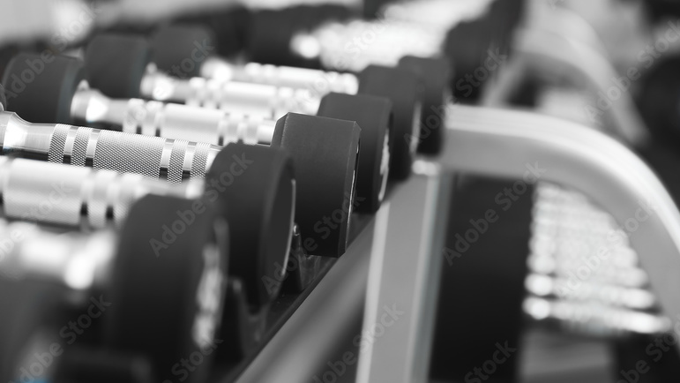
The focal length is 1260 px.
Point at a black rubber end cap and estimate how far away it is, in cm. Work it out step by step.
Location: (255, 214)
Endpoints: (250, 146), (264, 304)
Size in pixels = sqrt((264 - 250)^2 + (304 - 146)^2) = 159 px
Physical size: about 8.2 cm
Distance from the camera = focal length * physical size / size in pixels = 1260 * 8.2 / 159 = 65.0 cm
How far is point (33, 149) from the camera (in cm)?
74.3
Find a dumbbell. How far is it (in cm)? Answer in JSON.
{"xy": [154, 156], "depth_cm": 73.0}
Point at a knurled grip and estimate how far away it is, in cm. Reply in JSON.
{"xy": [52, 191], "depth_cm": 66.6}
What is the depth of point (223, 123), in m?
0.796
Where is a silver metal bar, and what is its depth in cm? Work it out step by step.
Location: (568, 67)
Endpoints: (513, 49), (646, 129)
Size in pixels = sqrt((646 - 513)^2 + (129 - 49)^2) = 155 px
Physical size: about 27.0 cm
Distance from the camera = focal length * physical size / size in pixels = 1260 * 27.0 / 155 = 219.5 cm
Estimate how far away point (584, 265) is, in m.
1.504
